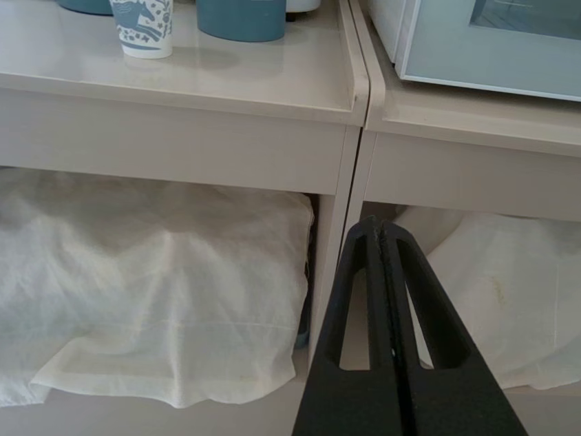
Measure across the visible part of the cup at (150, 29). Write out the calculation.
Real size ≈ 5.5 cm
Endpoints: (116, 29), (171, 29)
Size in pixels = 171 − 116 = 55 px
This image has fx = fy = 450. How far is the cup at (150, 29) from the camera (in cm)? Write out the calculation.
Depth = focal length × real size / size in pixels = 450 × 5.5 / 55 = 45.0 cm
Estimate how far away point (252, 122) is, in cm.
45.5
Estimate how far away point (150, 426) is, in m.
0.833
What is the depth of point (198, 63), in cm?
49.6
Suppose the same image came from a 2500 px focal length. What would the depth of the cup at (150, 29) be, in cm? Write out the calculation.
Depth = focal length × real size / size in pixels = 2500 × 5.5 / 55 = 250.0 cm
